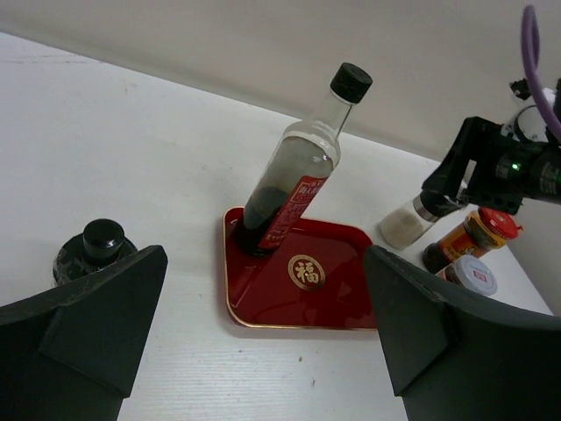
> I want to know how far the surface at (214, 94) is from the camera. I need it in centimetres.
65.0 cm
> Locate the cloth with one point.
I don't see the cloth anywhere in the frame.
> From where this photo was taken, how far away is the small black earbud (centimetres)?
This image doesn't seem to have a small black earbud in it.
